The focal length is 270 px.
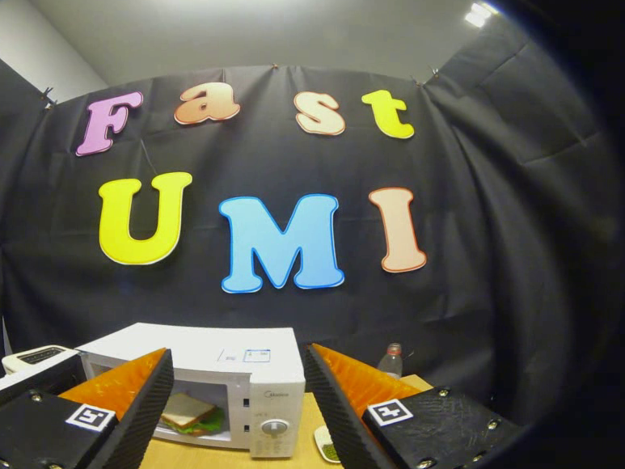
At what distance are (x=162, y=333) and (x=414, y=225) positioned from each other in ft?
2.610

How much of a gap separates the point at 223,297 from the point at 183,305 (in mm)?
118

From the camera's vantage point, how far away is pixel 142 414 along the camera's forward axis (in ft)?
0.213

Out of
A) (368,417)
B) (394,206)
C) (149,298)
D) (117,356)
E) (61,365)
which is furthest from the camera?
(394,206)

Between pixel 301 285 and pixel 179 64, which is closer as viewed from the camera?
pixel 301 285

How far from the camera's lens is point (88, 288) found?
54.4 cm

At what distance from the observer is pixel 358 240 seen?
769 mm

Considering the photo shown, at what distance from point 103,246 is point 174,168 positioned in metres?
0.354

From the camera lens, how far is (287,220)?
73.8cm

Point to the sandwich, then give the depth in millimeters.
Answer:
(190, 413), 356 millimeters

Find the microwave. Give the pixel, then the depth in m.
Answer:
(232, 386), 0.313 m

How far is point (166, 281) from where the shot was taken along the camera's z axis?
2.028 ft

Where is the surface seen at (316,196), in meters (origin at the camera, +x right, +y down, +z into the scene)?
(0.015, -0.129, 0.776)

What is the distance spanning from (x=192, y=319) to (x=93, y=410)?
648mm

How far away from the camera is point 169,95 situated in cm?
76.6

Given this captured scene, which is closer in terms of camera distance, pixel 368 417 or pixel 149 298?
pixel 368 417

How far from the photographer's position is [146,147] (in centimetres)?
69.3

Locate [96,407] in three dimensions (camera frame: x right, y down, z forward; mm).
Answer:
(-70, 73, 48)

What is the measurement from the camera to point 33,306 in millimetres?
454
